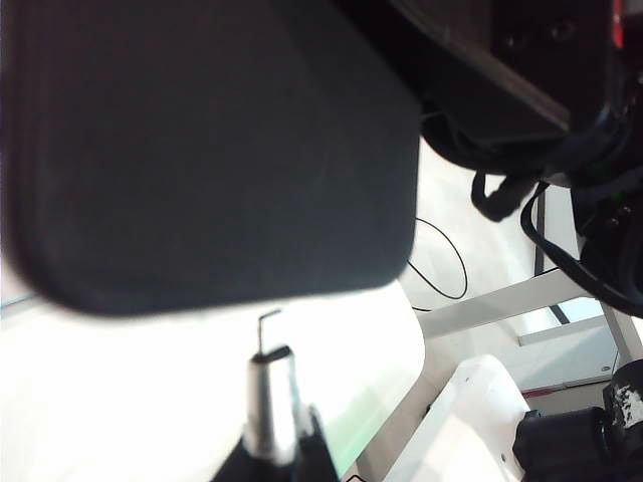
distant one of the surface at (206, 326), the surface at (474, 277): The surface at (474, 277)
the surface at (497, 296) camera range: 104.0cm
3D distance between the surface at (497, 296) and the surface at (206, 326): 88.3cm
